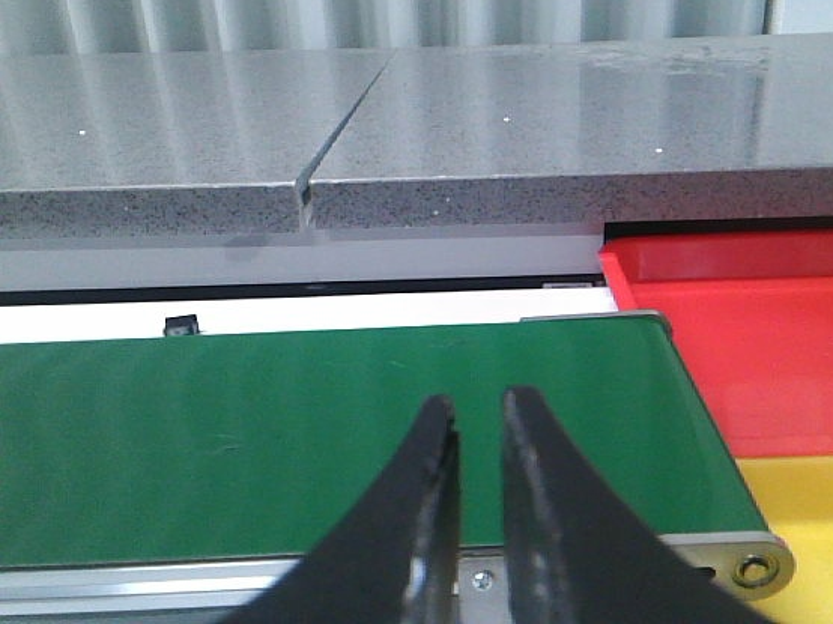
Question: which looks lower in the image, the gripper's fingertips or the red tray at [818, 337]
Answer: The gripper's fingertips.

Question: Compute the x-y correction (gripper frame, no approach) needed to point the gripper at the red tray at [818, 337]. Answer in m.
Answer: Right: 0.219 m, down: 0.151 m.

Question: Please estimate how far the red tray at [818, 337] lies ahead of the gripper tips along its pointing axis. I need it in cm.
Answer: Roughly 32.4 cm.

